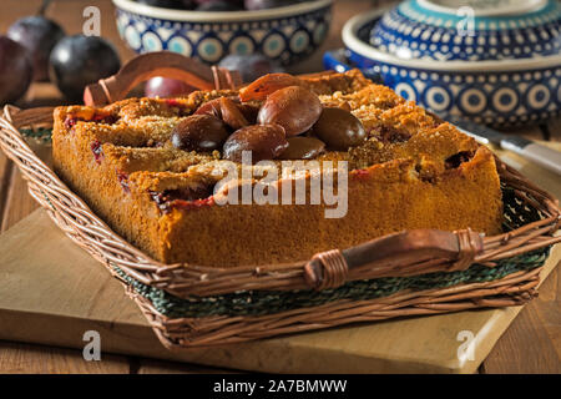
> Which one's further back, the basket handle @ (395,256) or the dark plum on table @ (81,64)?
The dark plum on table
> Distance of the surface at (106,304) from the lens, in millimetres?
752mm
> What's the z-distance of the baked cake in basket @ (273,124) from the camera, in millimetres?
762mm
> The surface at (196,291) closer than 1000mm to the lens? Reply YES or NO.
YES
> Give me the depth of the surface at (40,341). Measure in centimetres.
74.5cm
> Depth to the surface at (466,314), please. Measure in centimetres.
73.4cm
